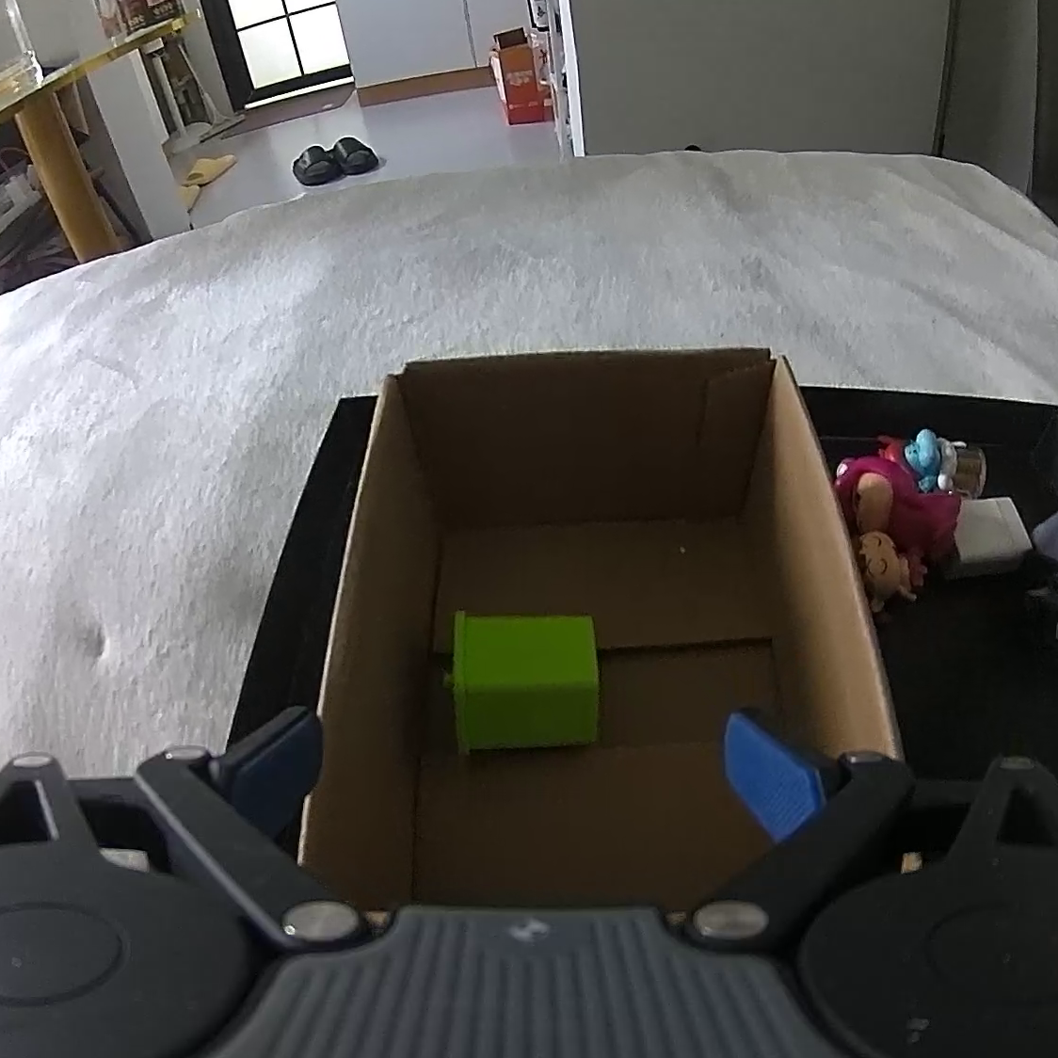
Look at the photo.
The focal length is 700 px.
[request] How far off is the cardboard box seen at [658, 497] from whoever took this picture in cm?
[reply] That's 30.8 centimetres.
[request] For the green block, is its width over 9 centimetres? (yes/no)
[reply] No
